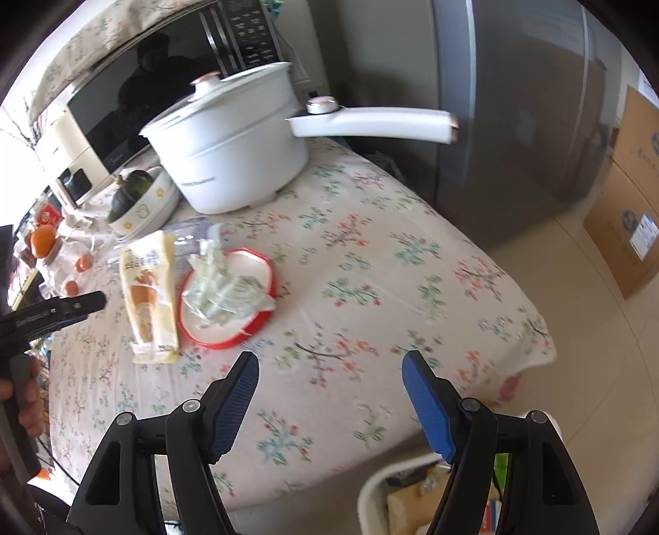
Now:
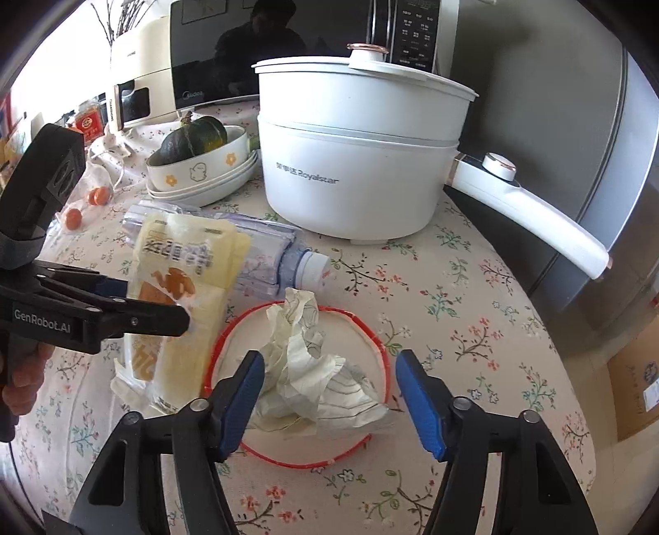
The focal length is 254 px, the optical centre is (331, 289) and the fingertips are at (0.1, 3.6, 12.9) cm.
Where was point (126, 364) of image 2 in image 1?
[137, 340]
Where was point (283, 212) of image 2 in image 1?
[202, 209]
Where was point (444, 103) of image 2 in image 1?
[256, 93]
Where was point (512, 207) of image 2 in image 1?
[341, 127]
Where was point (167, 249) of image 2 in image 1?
[136, 262]
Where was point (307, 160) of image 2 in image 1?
[195, 174]
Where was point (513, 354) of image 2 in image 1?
[383, 230]
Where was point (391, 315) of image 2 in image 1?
[278, 240]
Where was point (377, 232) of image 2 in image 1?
[260, 193]
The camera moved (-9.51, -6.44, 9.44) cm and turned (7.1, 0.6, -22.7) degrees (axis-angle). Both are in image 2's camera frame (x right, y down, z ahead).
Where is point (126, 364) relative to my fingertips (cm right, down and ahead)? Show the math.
In image 1: (137, 340)
Lens distortion: too large to triangulate
Estimated depth ≈ 14.1 cm
Right of the camera ≈ -15.6 cm
Down from the camera ≈ 5.8 cm
From the fingertips = (right, down, depth) - fingertips = (-15.6, 5.8, 14.1) - (0.1, 3.6, 12.9) = (-15.7, 2.2, 1.2) cm
Between the fingers? no
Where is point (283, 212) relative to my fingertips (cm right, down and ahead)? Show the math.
In image 1: (202, 209)
Lens distortion: too large to triangulate
Estimated depth ≈ 25.2 cm
Right of the camera ≈ -4.9 cm
Down from the camera ≈ -8.0 cm
From the fingertips = (right, down, depth) - fingertips = (-4.9, -8.0, 25.2) - (0.1, 3.6, 12.9) = (-5.0, -11.6, 12.3) cm
Between the fingers? no
